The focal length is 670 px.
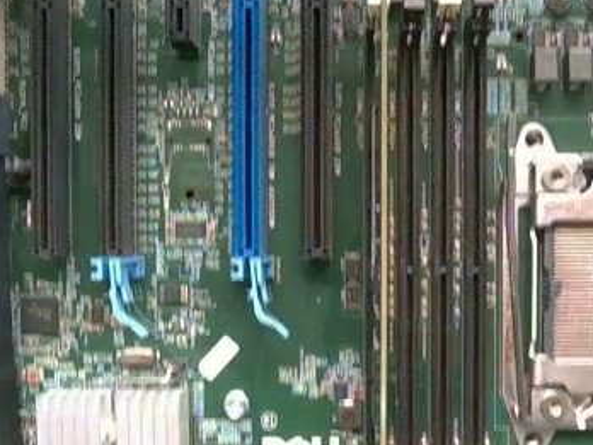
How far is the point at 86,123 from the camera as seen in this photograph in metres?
0.216

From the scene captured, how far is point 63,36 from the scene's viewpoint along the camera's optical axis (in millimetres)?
215

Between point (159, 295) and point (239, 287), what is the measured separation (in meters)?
0.025

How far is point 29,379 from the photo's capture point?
21.3cm

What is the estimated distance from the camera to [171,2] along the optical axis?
208 millimetres

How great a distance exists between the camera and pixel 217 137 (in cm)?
21.3

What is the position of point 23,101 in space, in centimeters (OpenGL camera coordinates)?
(-8.5, 3.7, -21.8)

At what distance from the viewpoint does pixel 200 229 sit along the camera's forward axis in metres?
0.212

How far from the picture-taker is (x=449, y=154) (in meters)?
0.205

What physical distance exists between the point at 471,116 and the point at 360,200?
42 mm

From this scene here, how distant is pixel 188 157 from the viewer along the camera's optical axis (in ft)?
0.699

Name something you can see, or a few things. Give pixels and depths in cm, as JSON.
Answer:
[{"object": "ram", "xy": [382, 237], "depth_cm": 20.2}, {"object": "motherboard", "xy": [200, 135], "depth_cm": 21.3}]

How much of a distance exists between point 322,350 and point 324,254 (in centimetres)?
3.0

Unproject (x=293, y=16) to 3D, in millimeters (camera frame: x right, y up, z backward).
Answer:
(0, 64, -213)

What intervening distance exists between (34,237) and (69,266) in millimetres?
13
